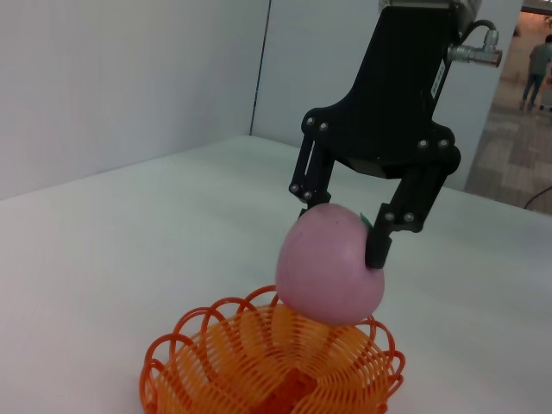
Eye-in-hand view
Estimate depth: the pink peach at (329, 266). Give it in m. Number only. 0.259
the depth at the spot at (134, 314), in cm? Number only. 37.3
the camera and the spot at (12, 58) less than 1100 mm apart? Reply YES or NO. YES
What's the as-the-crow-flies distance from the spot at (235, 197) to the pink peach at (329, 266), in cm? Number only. 36.8
